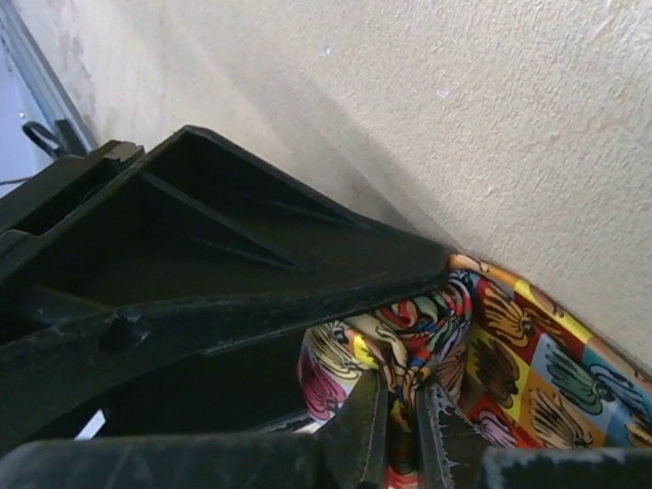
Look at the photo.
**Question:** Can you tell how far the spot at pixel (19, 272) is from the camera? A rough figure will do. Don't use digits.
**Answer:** one hundred twenty-five millimetres

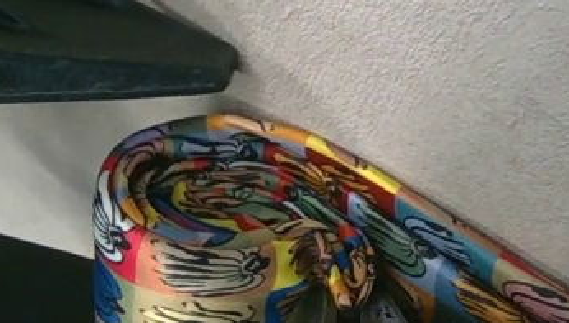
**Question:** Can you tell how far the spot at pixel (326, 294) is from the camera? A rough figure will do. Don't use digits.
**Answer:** one hundred thirty-three millimetres

